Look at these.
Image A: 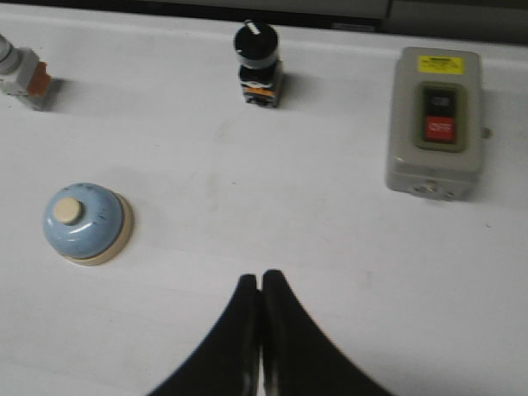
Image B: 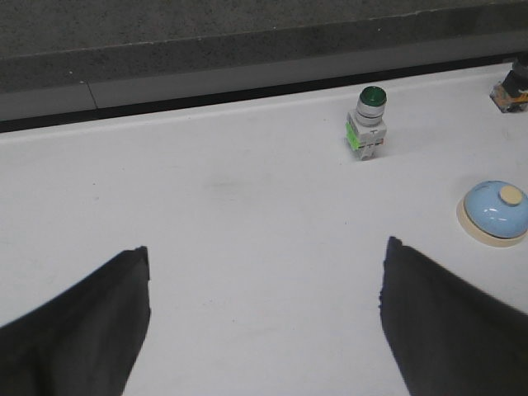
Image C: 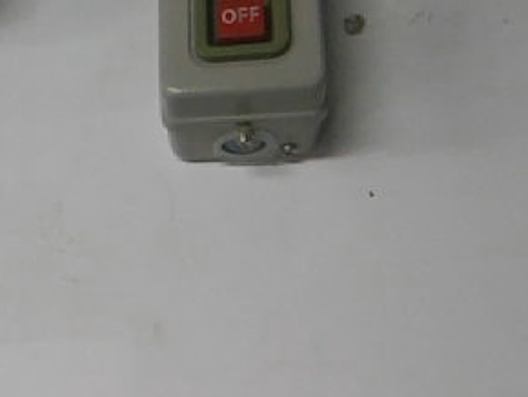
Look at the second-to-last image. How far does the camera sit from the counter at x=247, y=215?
40.5 centimeters
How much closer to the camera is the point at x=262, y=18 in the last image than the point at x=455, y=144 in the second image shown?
13.7 centimeters
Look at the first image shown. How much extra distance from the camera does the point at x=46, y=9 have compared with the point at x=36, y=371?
13.4 centimeters
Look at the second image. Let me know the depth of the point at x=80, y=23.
43.5 centimeters
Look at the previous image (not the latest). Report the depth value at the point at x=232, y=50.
44.1 centimeters
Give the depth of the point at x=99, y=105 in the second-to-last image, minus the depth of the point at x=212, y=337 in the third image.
16.1 centimeters
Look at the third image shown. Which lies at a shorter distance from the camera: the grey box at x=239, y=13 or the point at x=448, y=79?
the grey box at x=239, y=13
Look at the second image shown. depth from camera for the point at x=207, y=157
45.0 centimeters
